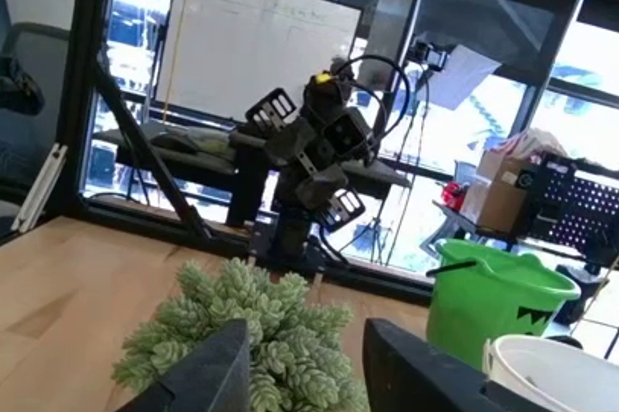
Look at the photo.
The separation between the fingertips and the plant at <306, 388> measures 17.2 centimeters.
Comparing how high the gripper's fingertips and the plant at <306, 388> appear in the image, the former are higher.
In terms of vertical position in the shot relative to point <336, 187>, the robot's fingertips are further down.
